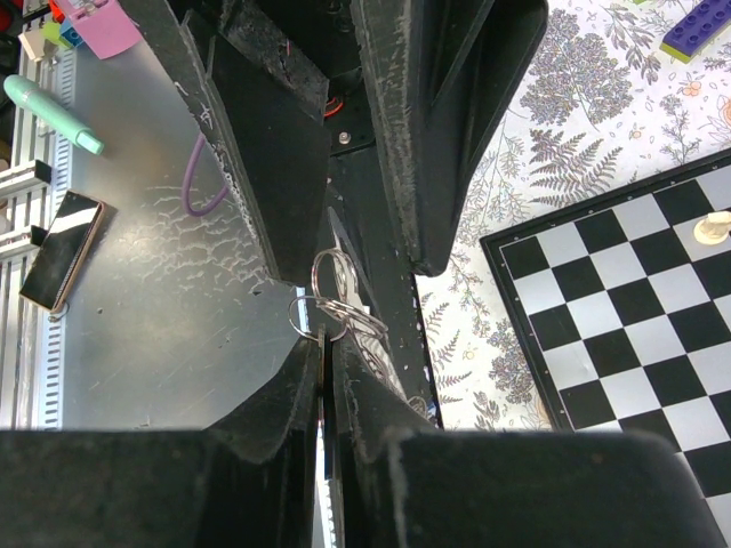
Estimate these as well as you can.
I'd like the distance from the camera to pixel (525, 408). ~18.3 inches
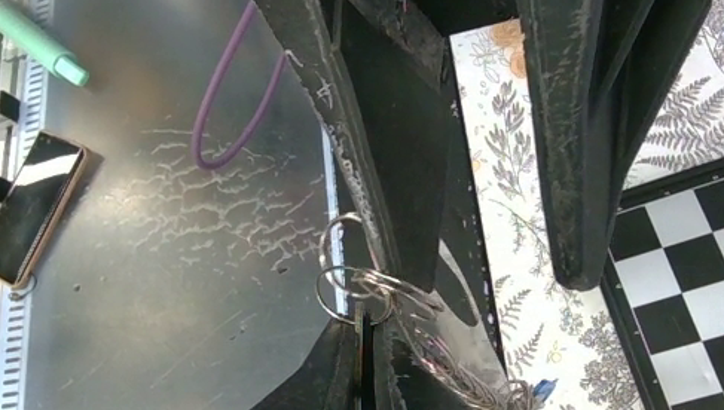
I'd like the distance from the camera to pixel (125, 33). ~29.3 inches
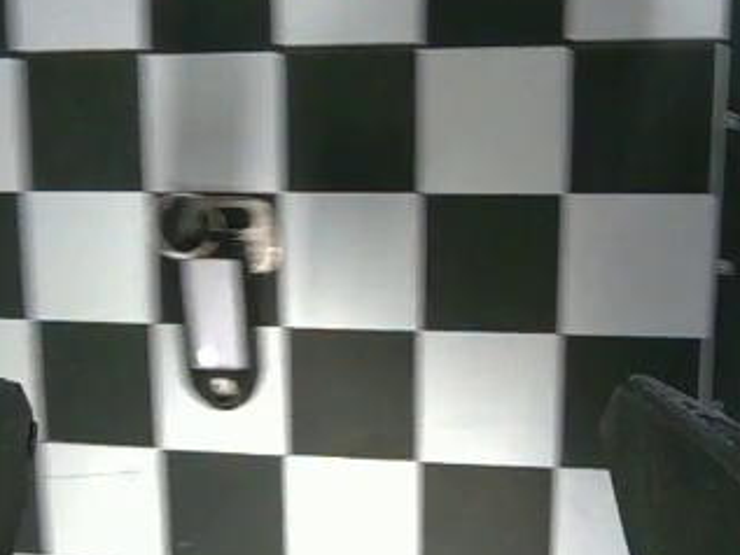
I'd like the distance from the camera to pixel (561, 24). ~9.6 inches
